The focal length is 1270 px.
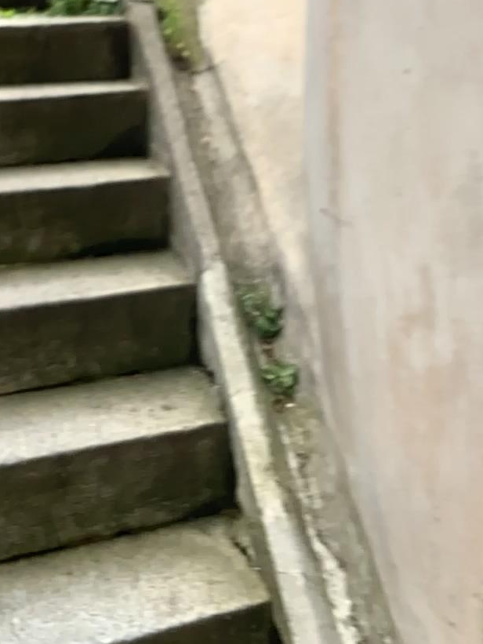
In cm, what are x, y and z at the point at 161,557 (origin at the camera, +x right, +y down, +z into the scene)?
(-14, 40, 225)

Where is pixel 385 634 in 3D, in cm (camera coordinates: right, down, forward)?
(22, 48, 210)

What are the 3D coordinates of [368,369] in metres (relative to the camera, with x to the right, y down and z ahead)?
(0.18, 0.07, 1.92)

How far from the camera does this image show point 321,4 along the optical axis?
1882mm

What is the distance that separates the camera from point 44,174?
293 centimetres

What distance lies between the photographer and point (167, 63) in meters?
3.41

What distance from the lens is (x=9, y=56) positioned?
11.2 feet

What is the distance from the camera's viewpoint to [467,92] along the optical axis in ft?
5.70

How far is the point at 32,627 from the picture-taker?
2024 millimetres

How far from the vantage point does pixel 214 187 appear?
294 cm

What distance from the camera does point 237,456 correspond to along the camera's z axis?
2.32 metres

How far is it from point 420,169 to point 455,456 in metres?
0.40

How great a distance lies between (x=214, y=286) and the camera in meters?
2.62
